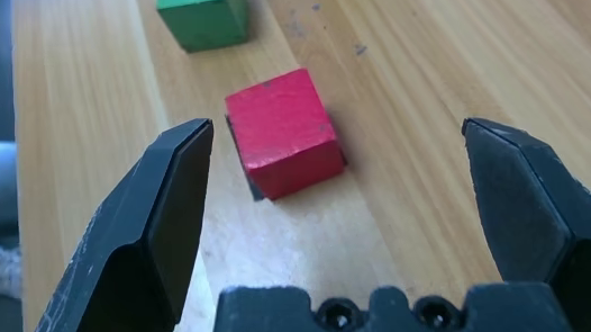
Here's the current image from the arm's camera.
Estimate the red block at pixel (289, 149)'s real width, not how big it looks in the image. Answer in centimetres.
It's about 4.2 centimetres across.
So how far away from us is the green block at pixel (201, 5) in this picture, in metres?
0.246 metres, roughly.
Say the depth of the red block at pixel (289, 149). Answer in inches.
Around 7.5 inches.
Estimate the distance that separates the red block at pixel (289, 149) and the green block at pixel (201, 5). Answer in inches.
About 4.2 inches apart.
